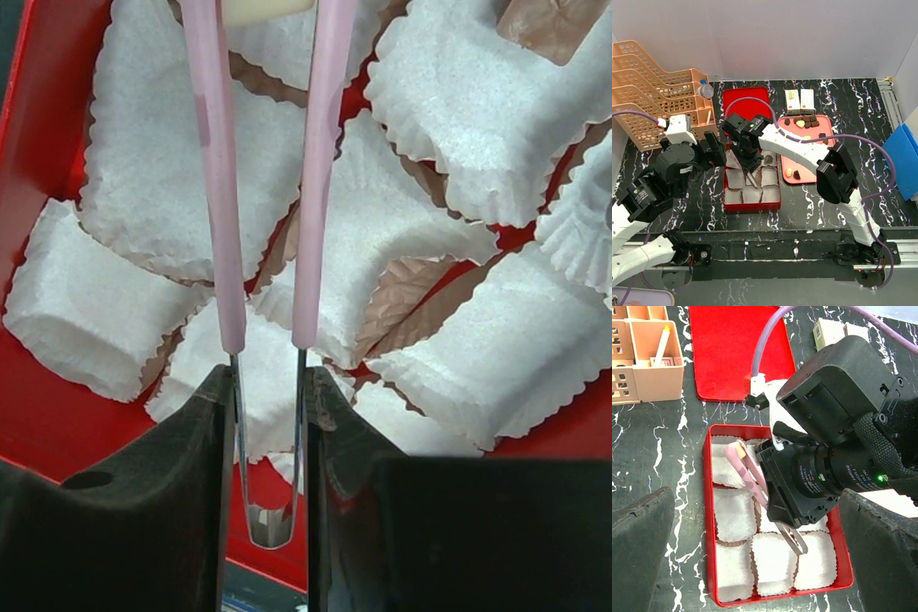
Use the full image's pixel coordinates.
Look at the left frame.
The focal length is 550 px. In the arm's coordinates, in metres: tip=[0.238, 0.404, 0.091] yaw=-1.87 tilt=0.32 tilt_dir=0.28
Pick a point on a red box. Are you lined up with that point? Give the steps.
Red box: at (19, 217)
Where the gripper would land: (305, 266)
Offset right in the picture: about -0.084 m
Offset up in the picture: about 0.026 m
Picture right, in the arm's axes = (cos(yaw), sin(yaw)) = (cos(-1.87), sin(-1.87)) = (-0.295, -0.956)
Picture up, in the arm's axes = (-sin(yaw), cos(yaw)) = (0.956, -0.295)
Move = offset right * picture right + offset up * picture up = -0.084 * (-0.295, -0.956) + 0.026 * (0.956, -0.295) = (0.050, 0.073) m
Goal = tip + move = (0.238, 0.404) + (0.050, 0.073) = (0.288, 0.477) m
Length of the move = sqrt(0.050^2 + 0.073^2) = 0.088 m
Lined up (within 0.02 m)? 0.088 >= 0.02, so no
